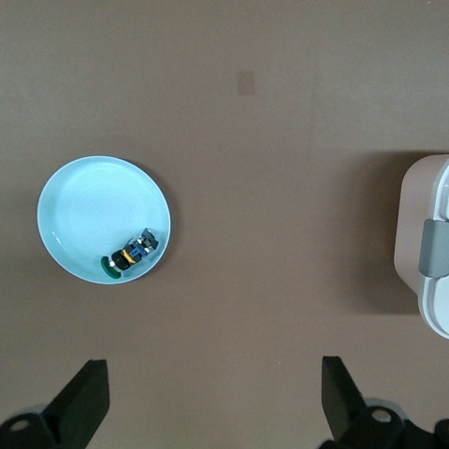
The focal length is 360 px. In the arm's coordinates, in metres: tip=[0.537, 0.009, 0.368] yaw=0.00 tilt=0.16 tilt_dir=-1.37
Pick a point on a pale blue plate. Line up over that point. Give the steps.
Pale blue plate: at (99, 201)
Spot straight below the gripper: (224, 208)
Gap right in the picture ≈ -0.180 m
Gap up in the picture ≈ 0.017 m
Picture right, in the arm's axes = (cos(yaw), sin(yaw)) = (cos(0.00), sin(0.00)) = (1.000, 0.000)
Picture up, in the arm's axes = (-sin(yaw), cos(yaw)) = (0.000, 1.000)
Move = gap right × picture right + gap up × picture up = -0.180 × (1.000, 0.000) + 0.017 × (0.000, 1.000) = (-0.180, 0.017) m
Target = tip + move = (0.537, 0.009) + (-0.180, 0.017) = (0.357, 0.026) m
Length of the move = √((-0.180)² + 0.017²) = 0.181 m
Already lined up (within 0.02 m)? 0.181 ≥ 0.02, so no
